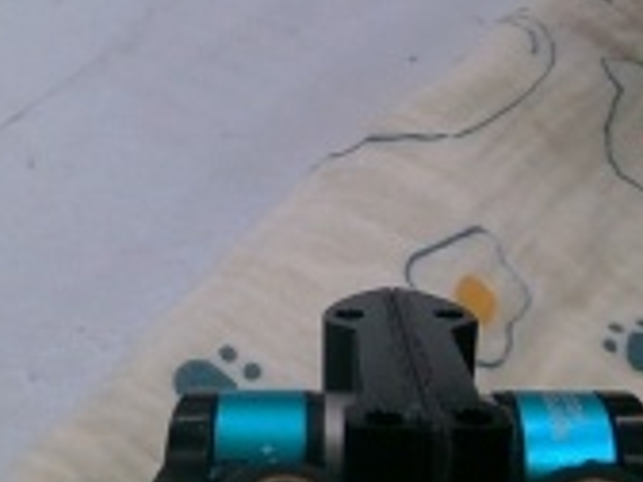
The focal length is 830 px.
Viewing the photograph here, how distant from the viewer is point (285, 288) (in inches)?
7.34

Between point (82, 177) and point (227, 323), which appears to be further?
point (82, 177)

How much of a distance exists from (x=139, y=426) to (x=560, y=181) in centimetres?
13.4

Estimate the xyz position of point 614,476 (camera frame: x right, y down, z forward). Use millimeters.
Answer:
(26, 21, 72)

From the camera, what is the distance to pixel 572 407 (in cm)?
8.2

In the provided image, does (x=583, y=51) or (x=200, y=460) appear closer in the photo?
(x=200, y=460)

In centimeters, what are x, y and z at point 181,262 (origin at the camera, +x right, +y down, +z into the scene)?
(-3.2, 0.5, 18.7)

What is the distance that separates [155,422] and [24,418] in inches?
0.95

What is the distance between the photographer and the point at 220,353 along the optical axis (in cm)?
17.0

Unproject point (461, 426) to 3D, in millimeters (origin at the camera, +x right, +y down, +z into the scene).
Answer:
(13, 17, 76)

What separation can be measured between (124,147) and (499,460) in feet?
0.51

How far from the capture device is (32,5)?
24.4 cm

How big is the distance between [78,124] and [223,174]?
39 millimetres

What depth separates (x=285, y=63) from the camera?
24.7cm

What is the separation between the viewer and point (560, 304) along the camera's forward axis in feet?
0.64

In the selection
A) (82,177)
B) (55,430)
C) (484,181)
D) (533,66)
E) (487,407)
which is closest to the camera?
(487,407)

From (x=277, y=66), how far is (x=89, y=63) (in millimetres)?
53

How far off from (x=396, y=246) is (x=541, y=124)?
0.07m

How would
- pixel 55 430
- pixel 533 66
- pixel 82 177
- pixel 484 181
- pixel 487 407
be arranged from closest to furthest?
1. pixel 487 407
2. pixel 55 430
3. pixel 82 177
4. pixel 484 181
5. pixel 533 66

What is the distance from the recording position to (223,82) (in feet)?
0.77

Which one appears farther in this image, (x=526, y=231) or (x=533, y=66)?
(x=533, y=66)

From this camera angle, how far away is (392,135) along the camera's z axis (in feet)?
0.76

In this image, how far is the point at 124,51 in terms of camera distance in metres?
0.24
